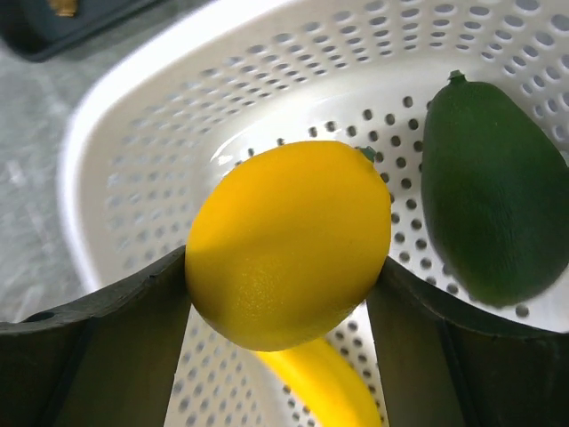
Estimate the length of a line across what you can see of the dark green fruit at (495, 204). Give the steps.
Physical span ≈ 9.2 cm
Edges: (495, 86), (495, 305)
Apparent span = 305 - 86 = 219 px
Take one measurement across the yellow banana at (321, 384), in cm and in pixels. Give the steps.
Physical span ≈ 3.6 cm
Edges: (303, 402), (347, 362)
Apparent span = √((347 - 303)² + (402 - 362)²) = 59 px
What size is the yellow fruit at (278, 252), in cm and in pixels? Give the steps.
Physical span ≈ 7.7 cm
Edges: (207, 321), (372, 164)
Apparent span = √((372 - 207)² + (321 - 164)²) = 228 px
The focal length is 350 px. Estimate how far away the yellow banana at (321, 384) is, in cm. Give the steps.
Depth = focal length × physical span / apparent span = 350 × 3.6 / 59 = 21.4 cm
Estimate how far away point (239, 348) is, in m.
0.253
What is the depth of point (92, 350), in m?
0.072
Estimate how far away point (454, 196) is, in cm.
14.0
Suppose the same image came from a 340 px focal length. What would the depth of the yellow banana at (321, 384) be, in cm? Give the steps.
Depth = focal length × physical span / apparent span = 340 × 3.6 / 59 = 20.7 cm
